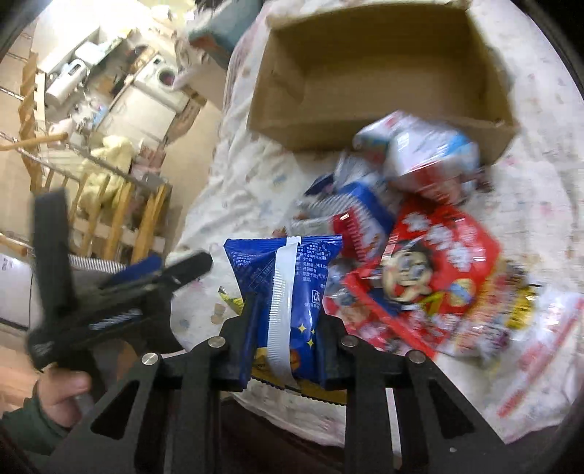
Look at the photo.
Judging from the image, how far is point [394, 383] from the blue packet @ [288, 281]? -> Approx. 6.2 cm
